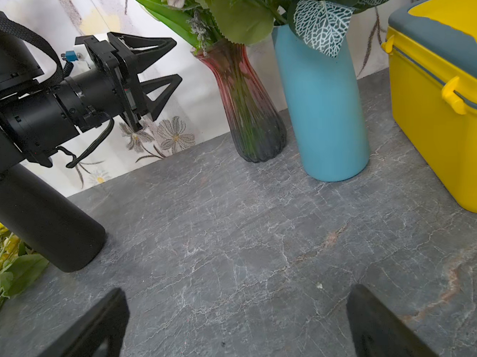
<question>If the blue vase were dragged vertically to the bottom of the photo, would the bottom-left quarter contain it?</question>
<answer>no</answer>
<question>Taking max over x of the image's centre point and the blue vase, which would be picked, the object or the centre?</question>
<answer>the object</answer>
